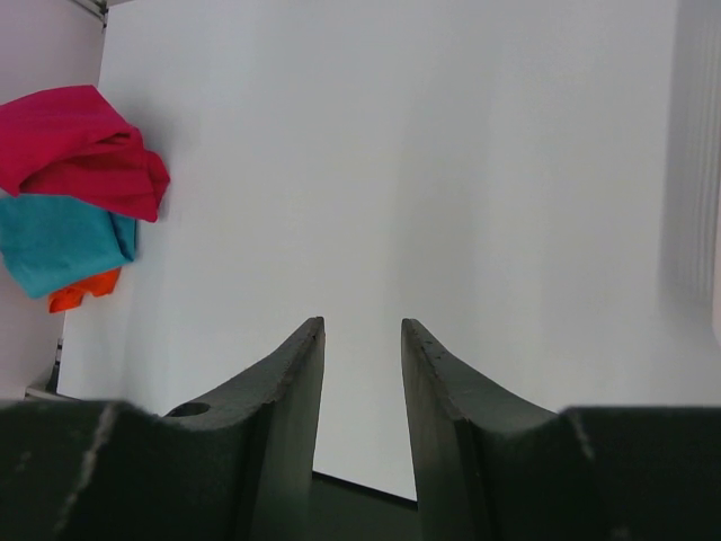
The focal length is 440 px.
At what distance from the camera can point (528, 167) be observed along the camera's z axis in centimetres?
47.5

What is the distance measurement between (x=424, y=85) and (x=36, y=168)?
1.565ft

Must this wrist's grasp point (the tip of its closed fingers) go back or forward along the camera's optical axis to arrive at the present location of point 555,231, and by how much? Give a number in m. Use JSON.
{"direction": "forward", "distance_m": 0.310}

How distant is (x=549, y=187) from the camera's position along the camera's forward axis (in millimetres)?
466

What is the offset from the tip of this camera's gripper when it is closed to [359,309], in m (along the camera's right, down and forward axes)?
(-0.006, 0.027, 0.396)

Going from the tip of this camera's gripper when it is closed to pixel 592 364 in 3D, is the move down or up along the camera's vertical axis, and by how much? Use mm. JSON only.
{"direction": "down", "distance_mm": 74}

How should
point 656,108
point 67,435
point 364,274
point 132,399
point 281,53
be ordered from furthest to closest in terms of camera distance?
point 132,399, point 281,53, point 364,274, point 656,108, point 67,435

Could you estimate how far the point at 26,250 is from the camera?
702mm

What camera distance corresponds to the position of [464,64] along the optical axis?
0.51 meters

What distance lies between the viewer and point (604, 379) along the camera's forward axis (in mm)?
432

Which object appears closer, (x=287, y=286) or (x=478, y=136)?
(x=478, y=136)

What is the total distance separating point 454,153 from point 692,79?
9.25 inches

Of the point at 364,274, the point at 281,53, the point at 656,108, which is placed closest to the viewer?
the point at 656,108

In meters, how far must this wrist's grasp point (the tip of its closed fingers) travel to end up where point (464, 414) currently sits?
0.08

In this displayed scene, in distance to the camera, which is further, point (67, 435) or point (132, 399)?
point (132, 399)

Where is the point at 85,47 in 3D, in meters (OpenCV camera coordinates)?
(-0.538, -0.432, 0.835)

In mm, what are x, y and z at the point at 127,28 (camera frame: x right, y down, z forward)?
(-423, -435, 773)

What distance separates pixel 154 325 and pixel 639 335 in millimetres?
652

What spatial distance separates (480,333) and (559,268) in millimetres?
107

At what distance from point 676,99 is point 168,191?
0.68 m

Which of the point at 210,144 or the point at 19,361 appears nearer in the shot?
the point at 210,144

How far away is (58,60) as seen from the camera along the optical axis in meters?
0.79

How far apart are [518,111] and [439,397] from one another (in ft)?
1.56

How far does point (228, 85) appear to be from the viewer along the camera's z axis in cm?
66.2

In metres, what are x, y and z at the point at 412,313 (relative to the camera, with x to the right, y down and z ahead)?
(0.055, 0.047, 0.517)

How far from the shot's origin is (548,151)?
46.9 centimetres

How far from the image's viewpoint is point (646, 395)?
0.42 meters
